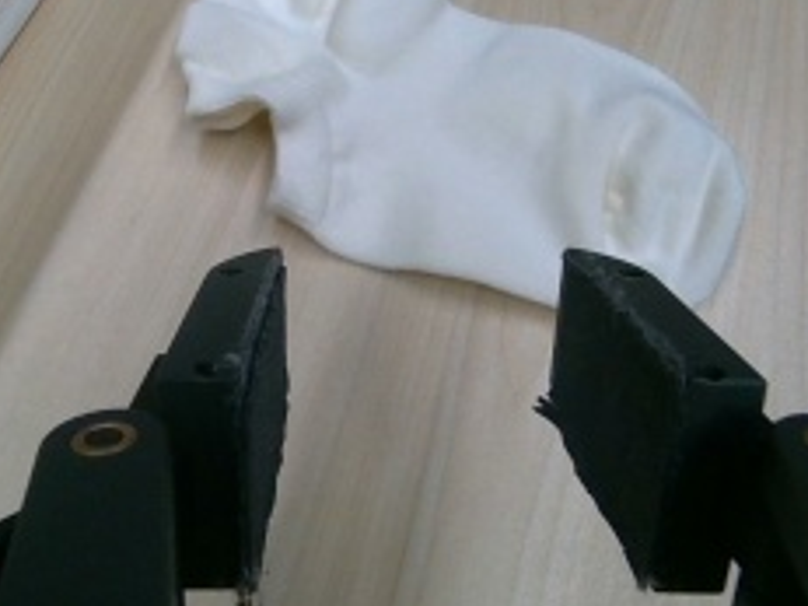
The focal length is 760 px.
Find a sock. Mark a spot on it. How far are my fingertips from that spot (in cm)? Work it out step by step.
Where the fingertips would meet: pixel (421, 310), depth ≈ 11.4 cm
Sock: pixel (456, 155), depth ≈ 19.9 cm
Forward = object depth − fingertip depth = 19.9 − 11.4 = 8.5 cm
Right of the fingertips ≈ 1.6 cm
Down from the fingertips ≈ -3.5 cm
Total distance = √(forward² + right² + down²) = √(8.5² + 1.6² + (-3.5)²) = 9.3 cm
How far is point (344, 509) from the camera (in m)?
0.17
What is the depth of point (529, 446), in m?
0.17
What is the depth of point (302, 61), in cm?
20.4
